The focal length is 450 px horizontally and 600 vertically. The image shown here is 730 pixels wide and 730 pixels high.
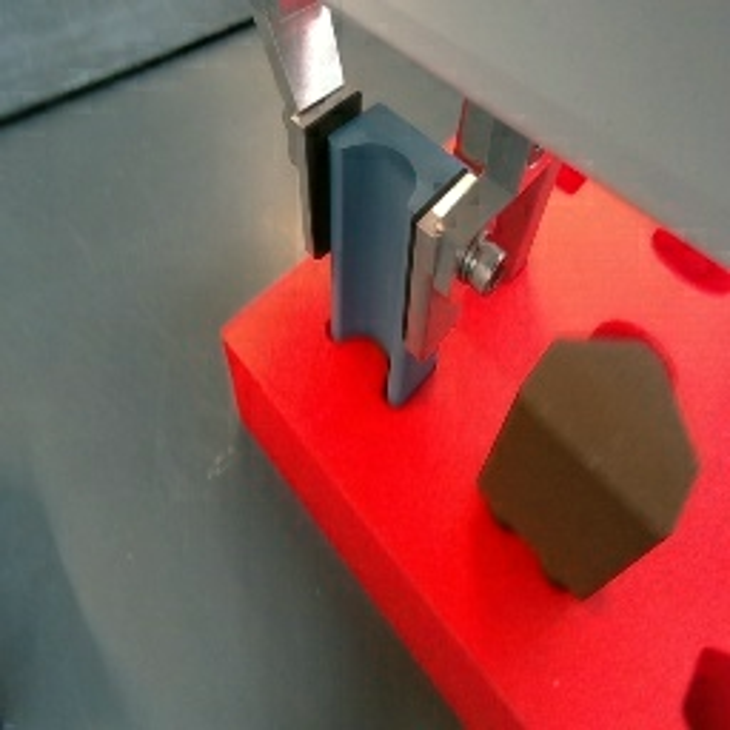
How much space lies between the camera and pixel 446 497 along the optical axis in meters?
0.15

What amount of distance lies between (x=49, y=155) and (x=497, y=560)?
332mm

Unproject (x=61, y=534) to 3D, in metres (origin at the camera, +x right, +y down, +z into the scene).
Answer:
(-0.125, 0.054, 0.186)

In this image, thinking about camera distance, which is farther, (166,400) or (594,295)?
(166,400)

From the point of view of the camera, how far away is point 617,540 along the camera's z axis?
0.10 metres

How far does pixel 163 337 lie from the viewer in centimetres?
23.5

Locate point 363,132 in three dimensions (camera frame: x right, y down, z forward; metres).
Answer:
(0.002, -0.052, 0.132)

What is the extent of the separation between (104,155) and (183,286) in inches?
4.52

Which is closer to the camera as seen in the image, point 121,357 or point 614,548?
point 614,548

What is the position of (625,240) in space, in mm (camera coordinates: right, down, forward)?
(131, -45, 214)

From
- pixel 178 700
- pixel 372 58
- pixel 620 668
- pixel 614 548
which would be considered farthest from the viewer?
pixel 372 58

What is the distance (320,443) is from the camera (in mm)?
157

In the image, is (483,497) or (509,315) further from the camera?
(509,315)

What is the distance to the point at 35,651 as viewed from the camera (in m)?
0.17

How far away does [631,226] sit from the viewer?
219 mm

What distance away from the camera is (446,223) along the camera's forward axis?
0.352 feet

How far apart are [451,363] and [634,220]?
4.90 inches

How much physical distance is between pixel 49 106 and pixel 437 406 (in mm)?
333

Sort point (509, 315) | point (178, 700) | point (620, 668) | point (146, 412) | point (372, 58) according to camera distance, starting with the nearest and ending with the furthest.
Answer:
point (620, 668) → point (178, 700) → point (509, 315) → point (146, 412) → point (372, 58)

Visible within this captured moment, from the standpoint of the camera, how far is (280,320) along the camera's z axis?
180mm

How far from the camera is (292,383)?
0.547 feet

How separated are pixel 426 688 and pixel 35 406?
0.20 meters

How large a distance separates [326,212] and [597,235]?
0.14 m
